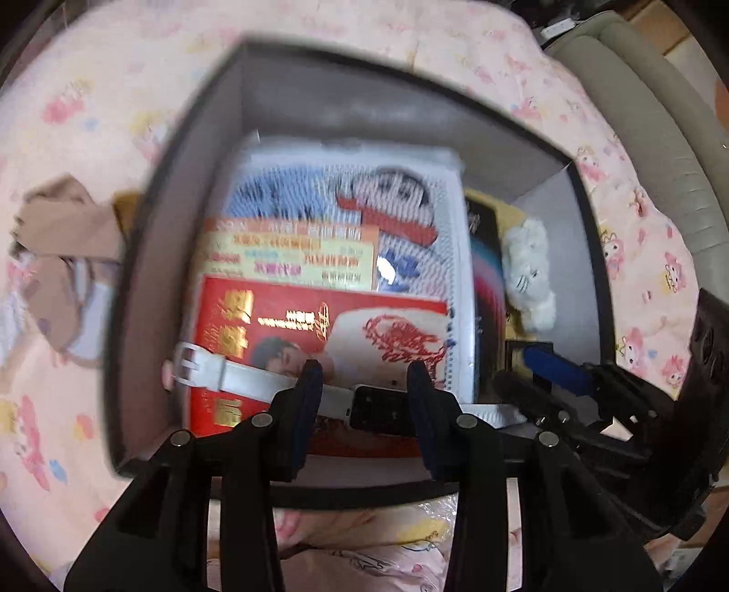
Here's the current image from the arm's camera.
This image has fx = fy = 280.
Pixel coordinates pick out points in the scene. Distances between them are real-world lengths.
| distance from point (562, 367) to point (468, 184) | 24.2 cm |
| spatial distance point (414, 167) to point (169, 100) | 31.6 cm |
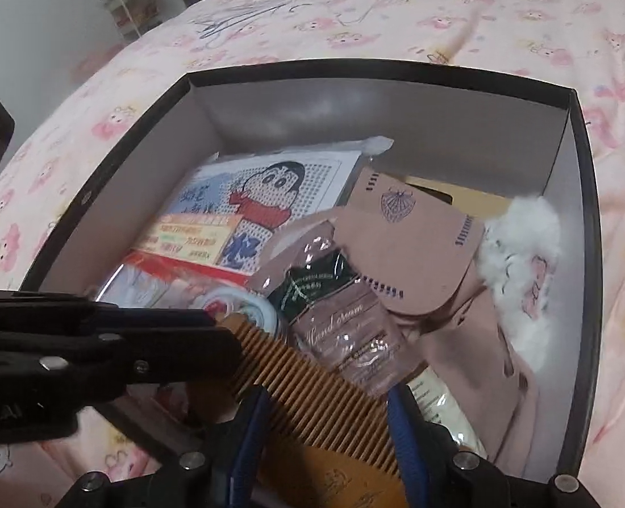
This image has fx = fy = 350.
| distance from point (426, 318) to point (607, 144) | 29.4 cm |
| spatial distance point (81, 161) to point (441, 74) | 50.8 cm |
